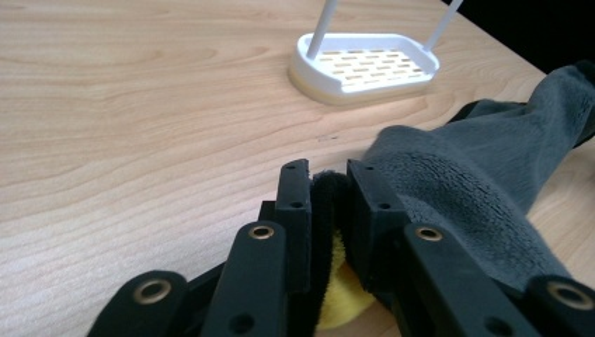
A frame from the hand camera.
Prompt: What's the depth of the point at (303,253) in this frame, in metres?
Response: 0.08

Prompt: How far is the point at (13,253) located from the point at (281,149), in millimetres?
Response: 140

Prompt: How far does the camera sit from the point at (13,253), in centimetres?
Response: 12

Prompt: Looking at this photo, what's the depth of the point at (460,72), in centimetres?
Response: 38

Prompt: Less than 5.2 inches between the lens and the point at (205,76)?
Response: No.

